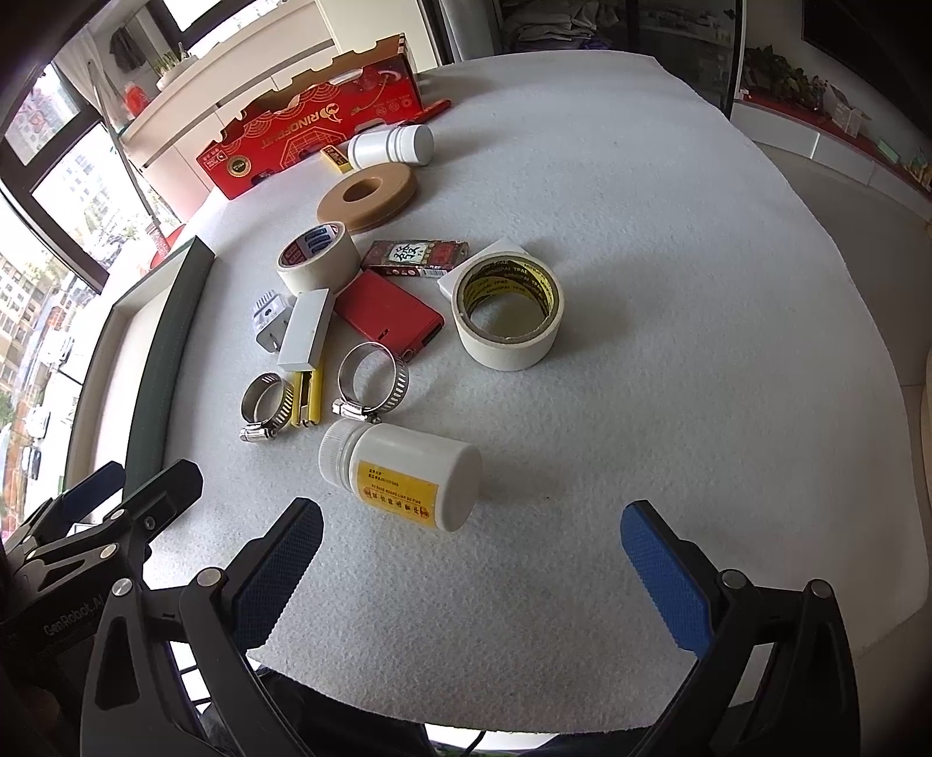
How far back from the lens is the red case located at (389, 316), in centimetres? 18.4 centimetres
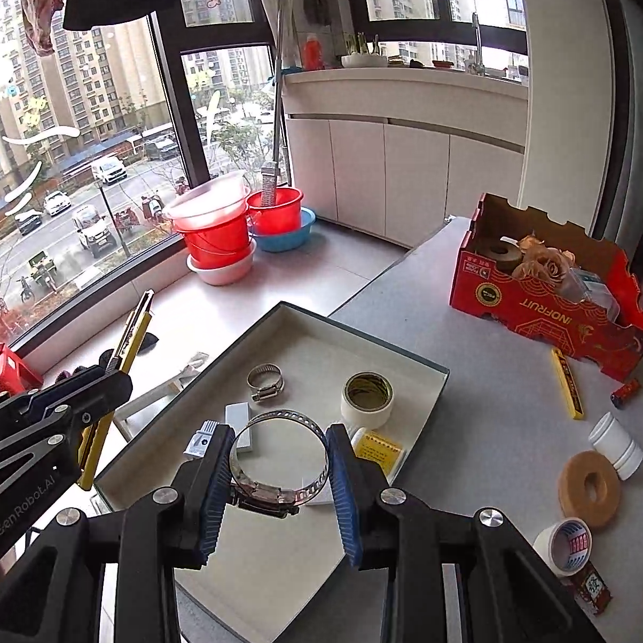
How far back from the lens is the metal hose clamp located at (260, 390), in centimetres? 31.6 centimetres
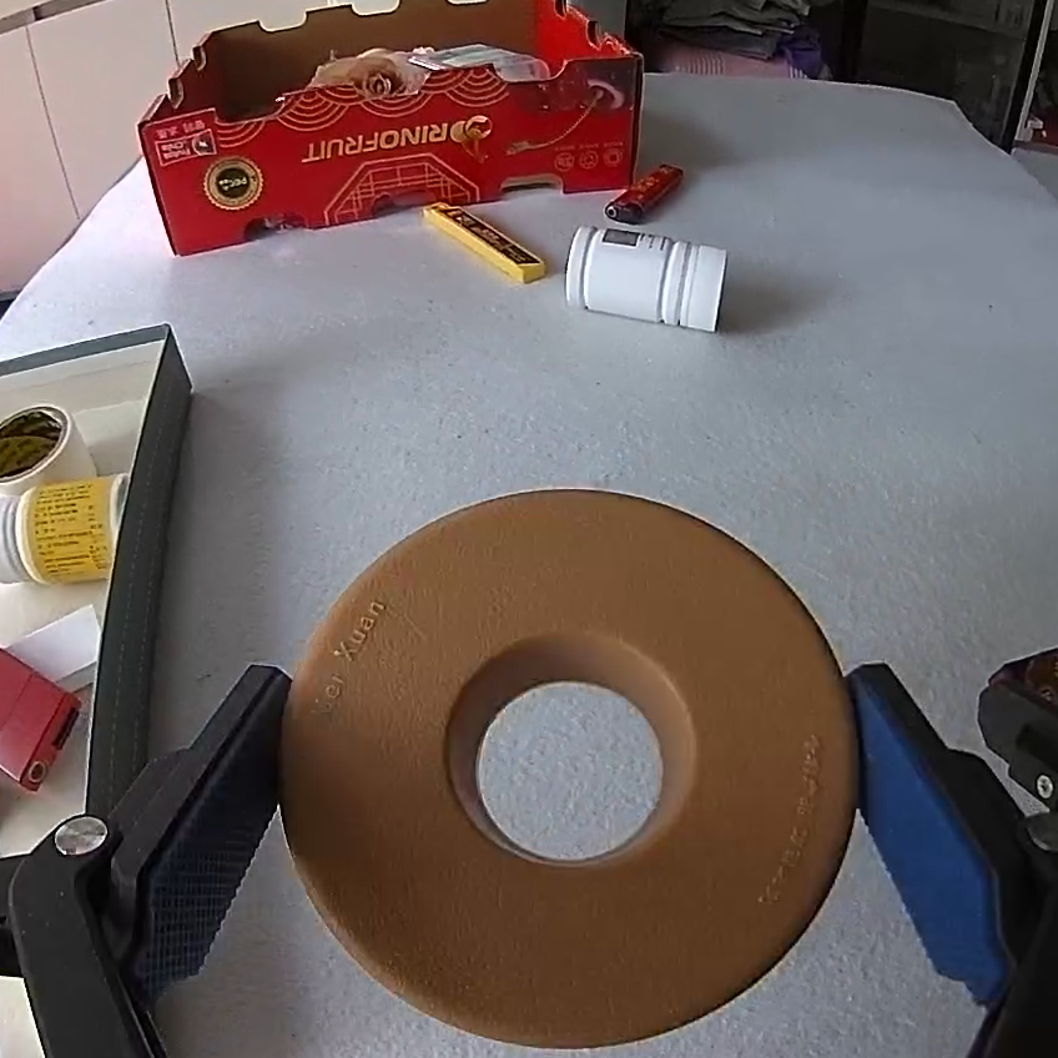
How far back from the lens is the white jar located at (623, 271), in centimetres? 33.2 centimetres
